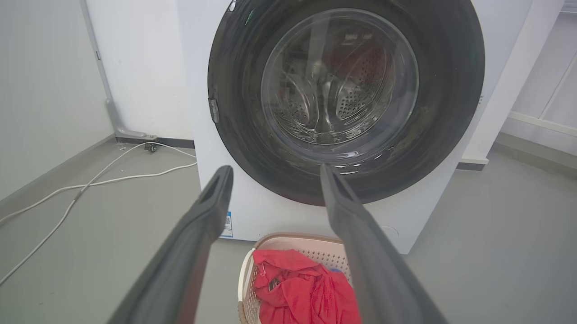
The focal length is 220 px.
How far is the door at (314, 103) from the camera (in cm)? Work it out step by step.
Real span ~ 48.4 cm
Edge pixels: (208, 103), (477, 103)
Span in pixels = 477 - 208 = 269 px
Distance = focal length * real span / span in pixels = 220 * 48.4 / 269 = 39.6 cm
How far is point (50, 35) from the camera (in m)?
0.746
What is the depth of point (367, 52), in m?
0.423
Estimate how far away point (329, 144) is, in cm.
54.0
